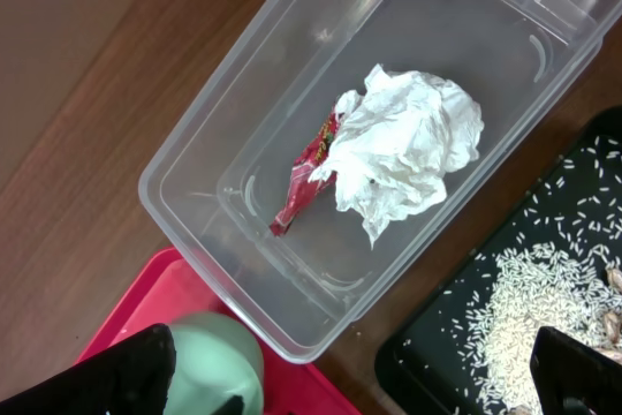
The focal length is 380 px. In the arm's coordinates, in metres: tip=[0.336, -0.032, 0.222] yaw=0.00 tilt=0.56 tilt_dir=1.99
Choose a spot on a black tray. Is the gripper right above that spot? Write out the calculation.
Black tray: pixel (423, 376)
Where the gripper would land: (420, 269)
Offset right in the image ≈ 0.002 m
Offset up in the image ≈ -0.089 m
Image right, in the arm's axes = (cos(yaw), sin(yaw)) = (cos(0.00), sin(0.00)) = (1.000, 0.000)
Image up, in the arm's axes = (-sin(yaw), cos(yaw)) = (0.000, 1.000)
Move = offset right × image right + offset up × image up = 0.002 × (1.000, 0.000) + (-0.089) × (0.000, 1.000) = (0.002, -0.089) m
Target = tip + move = (0.336, -0.032) + (0.002, -0.089) = (0.338, -0.121) m
Length of the move = √(0.002² + (-0.089)²) = 0.089 m
Lined up (within 0.02 m)? 0.089 ≥ 0.02, so no
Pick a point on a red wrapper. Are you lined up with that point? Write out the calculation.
Red wrapper: pixel (305, 189)
Where the gripper would land: (420, 269)
Offset right in the image ≈ -0.097 m
Offset up in the image ≈ 0.068 m
Image right, in the arm's axes = (cos(yaw), sin(yaw)) = (cos(0.00), sin(0.00)) = (1.000, 0.000)
Image up, in the arm's axes = (-sin(yaw), cos(yaw)) = (0.000, 1.000)
Move = offset right × image right + offset up × image up = -0.097 × (1.000, 0.000) + 0.068 × (0.000, 1.000) = (-0.097, 0.068) m
Target = tip + move = (0.336, -0.032) + (-0.097, 0.068) = (0.239, 0.036) m
Length of the move = √((-0.097)² + 0.068²) = 0.118 m
Lined up (within 0.02 m)? 0.118 ≥ 0.02, so no
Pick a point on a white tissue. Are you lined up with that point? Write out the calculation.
White tissue: pixel (406, 142)
Where the gripper would land: (420, 269)
Offset right in the image ≈ -0.008 m
Offset up in the image ≈ 0.101 m
Image right, in the arm's axes = (cos(yaw), sin(yaw)) = (cos(0.00), sin(0.00)) = (1.000, 0.000)
Image up, in the arm's axes = (-sin(yaw), cos(yaw)) = (0.000, 1.000)
Move = offset right × image right + offset up × image up = -0.008 × (1.000, 0.000) + 0.101 × (0.000, 1.000) = (-0.008, 0.101) m
Target = tip + move = (0.336, -0.032) + (-0.008, 0.101) = (0.328, 0.069) m
Length of the move = √((-0.008)² + 0.101²) = 0.101 m
Lined up (within 0.02 m)? 0.101 ≥ 0.02, so no
